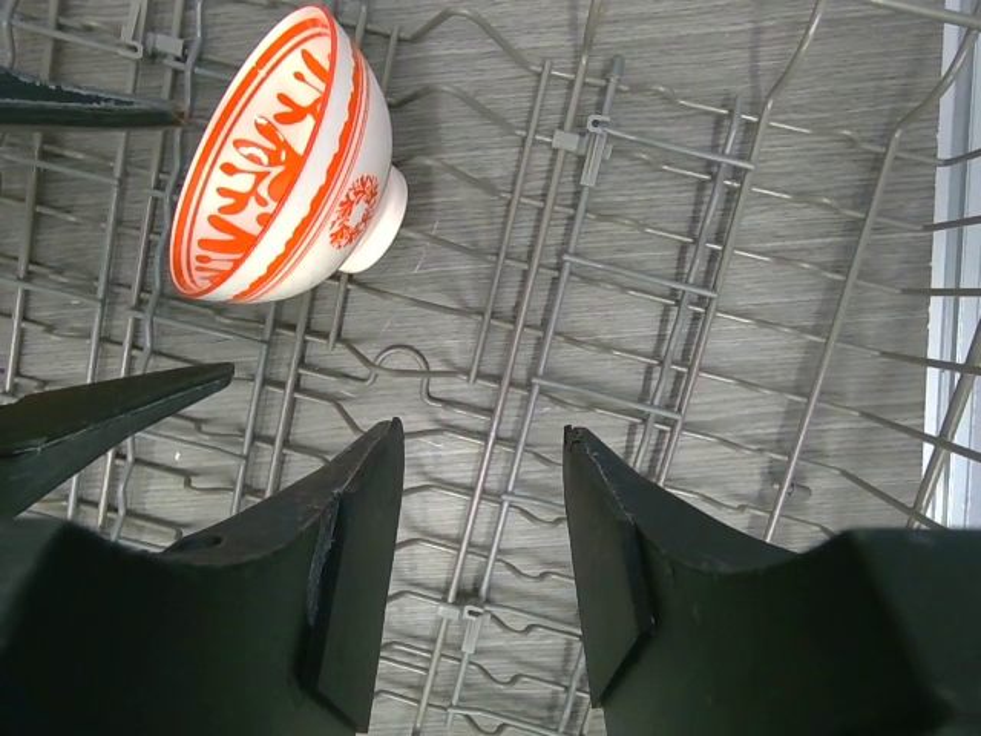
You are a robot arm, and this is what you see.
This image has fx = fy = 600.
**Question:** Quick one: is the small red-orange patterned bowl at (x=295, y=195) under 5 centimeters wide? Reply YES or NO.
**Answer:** NO

